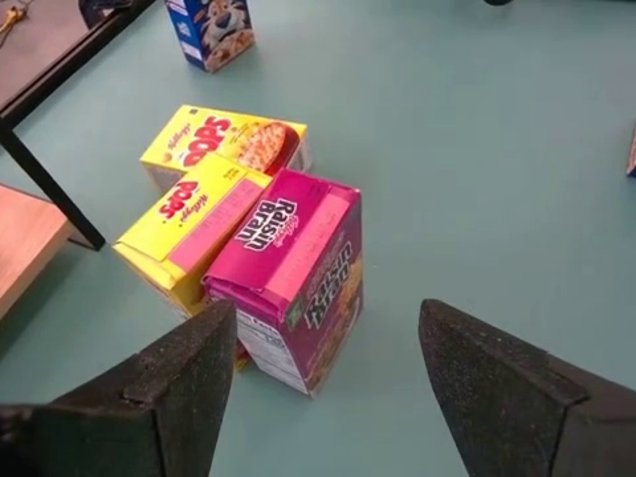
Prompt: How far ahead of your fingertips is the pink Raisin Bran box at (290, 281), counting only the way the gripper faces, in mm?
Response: 61 millimeters

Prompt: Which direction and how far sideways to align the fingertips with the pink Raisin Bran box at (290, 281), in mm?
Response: 10 millimeters to the left

